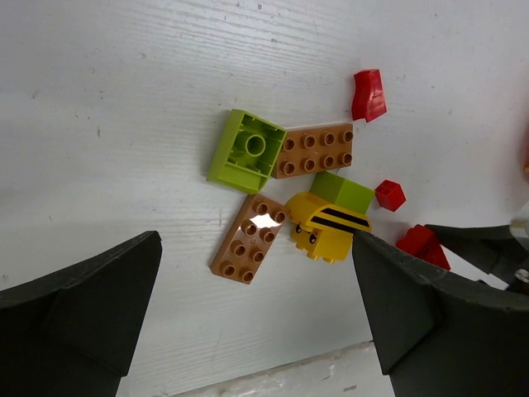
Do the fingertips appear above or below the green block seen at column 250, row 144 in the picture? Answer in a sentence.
The fingertips appear below the green block seen at column 250, row 144 in the picture.
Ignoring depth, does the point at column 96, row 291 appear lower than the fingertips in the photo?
Yes.
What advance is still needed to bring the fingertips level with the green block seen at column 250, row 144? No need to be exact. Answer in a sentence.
The forward distance from the fingertips along the tool axis to the green block seen at column 250, row 144 is 7 cm.
